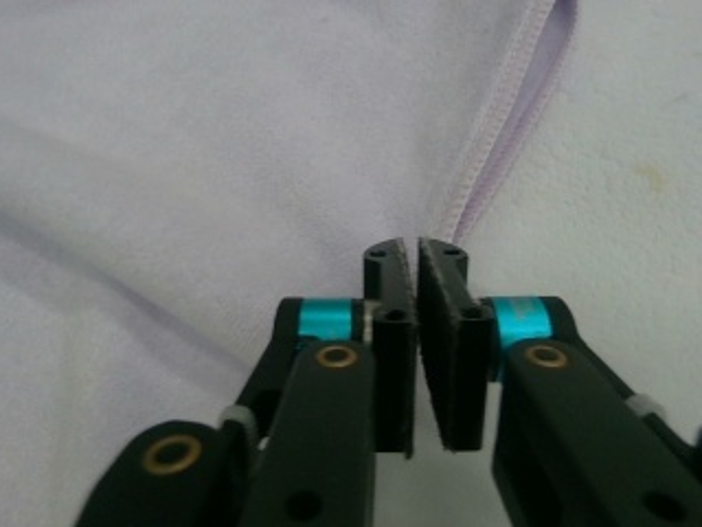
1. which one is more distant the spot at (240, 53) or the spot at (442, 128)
spot at (240, 53)
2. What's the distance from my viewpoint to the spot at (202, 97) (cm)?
18.9
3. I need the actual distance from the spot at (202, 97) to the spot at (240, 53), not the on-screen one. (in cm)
2.7
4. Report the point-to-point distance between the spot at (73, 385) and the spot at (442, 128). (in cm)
13.6
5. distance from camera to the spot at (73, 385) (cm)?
13.6
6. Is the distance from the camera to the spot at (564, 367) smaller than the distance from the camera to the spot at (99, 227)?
yes
